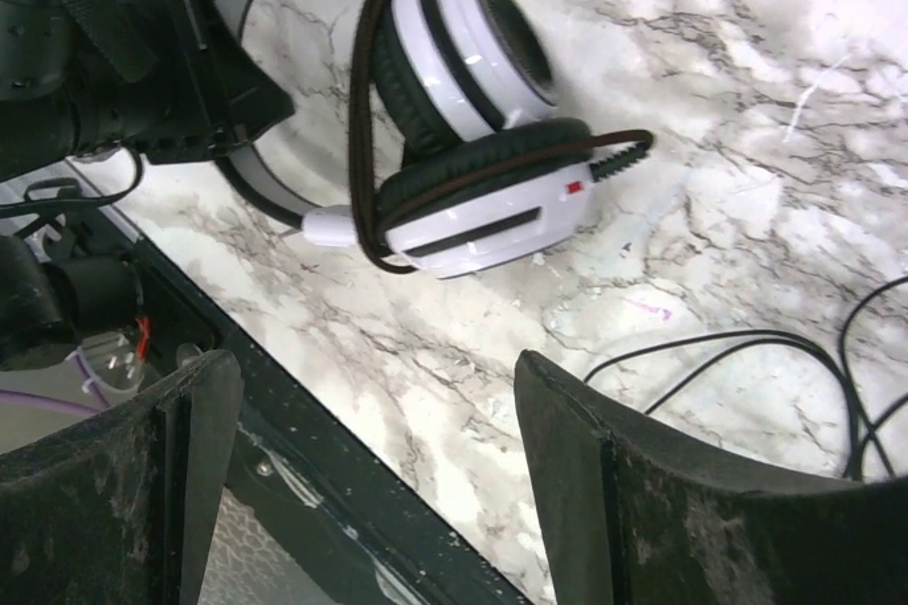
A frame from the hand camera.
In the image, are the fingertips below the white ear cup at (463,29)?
Yes.
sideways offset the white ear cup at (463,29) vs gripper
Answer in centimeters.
Right by 3.3 cm.
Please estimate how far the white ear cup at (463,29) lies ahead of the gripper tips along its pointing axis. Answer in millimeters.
147 mm.
